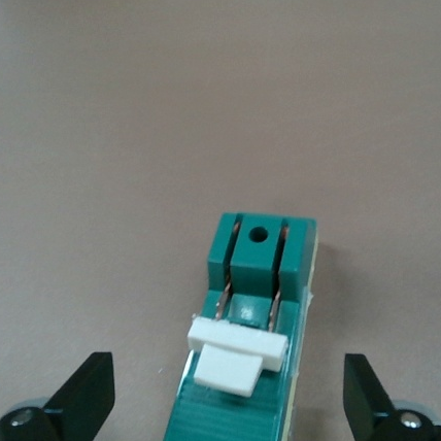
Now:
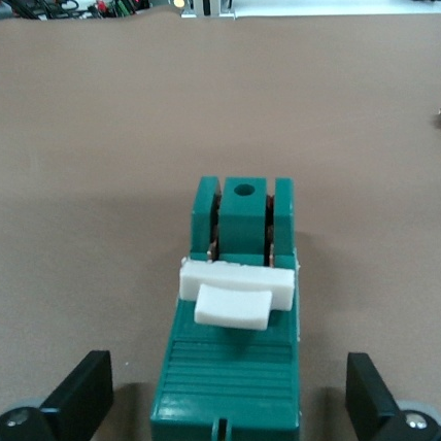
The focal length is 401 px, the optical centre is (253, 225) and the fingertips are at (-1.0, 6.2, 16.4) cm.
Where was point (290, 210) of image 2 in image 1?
[295, 265]
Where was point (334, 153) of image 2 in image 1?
[382, 140]
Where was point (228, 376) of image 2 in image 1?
[222, 421]
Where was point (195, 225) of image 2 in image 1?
[210, 270]
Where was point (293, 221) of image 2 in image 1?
[298, 274]
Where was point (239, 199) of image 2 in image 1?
[252, 246]
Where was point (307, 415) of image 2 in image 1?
[300, 430]
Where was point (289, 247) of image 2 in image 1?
[294, 296]
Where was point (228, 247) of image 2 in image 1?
[240, 287]
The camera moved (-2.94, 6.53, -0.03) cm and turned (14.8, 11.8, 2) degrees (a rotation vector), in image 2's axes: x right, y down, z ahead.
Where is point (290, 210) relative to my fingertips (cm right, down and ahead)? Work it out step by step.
Match in image 1: (295, 265)
Lens distortion: small
With the camera's turn undone = (295, 265) rotated by (-14.8, -11.8, -2) degrees = (215, 375)
Shift in y = 375 − 210 = 165 px
Pixels from centre = 375 − 225 = 150 px
Depth = (focal length × move down − pixels from centre × move ahead) ÷ shift = (401 × 6.53 − 150 × (-0.03)) ÷ 165 = (2618.53 − (-4.5)) ÷ 165 = 2623.03 ÷ 165 = 15.9 cm
Right of the camera = (x − centre x) × depth ÷ focal length = (290 − 253) × 15.9 ÷ 401 = 1.5 cm
Down from the camera = (y − centre y) × depth ÷ focal length = (210 − 225) × 15.9 ÷ 401 = -0.6 cm
Offset = (right, down, depth) − fingertips = (1.5, -0.6, 15.9) − (-1.0, 6.2, 16.4) = (2.5, -6.8, -0.5) cm
If I closed now, would that point be between the fingertips? no
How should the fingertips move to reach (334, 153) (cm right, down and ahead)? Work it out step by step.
Match in image 1: (382, 140)
Lens distortion: small
With the camera's turn undone = (382, 140) rotated by (-14.8, -11.8, -2) degrees = (292, 244)
Shift in y = 244 − 153 = 91 px
Pixels from centre = 244 − 225 = 19 px
Depth = (focal length × move down − pixels from centre × move ahead) ÷ shift = (401 × 6.53 − 19 × (-0.03)) ÷ 91 = (2618.53 − (-0.57)) ÷ 91 = 2619.1 ÷ 91 = 28.8 cm
Right of the camera = (x − centre x) × depth ÷ focal length = (334 − 253) × 28.8 ÷ 401 = 5.8 cm
Down from the camera = (y − centre y) × depth ÷ focal length = (153 − 225) × 28.8 ÷ 401 = -5.2 cm
Offset = (right, down, depth) − fingertips = (5.8, -5.2, 28.8) − (-1.0, 6.2, 16.4) = (6.8, -11.4, 12.4) cm
If I closed now, would that point be between the fingertips? no
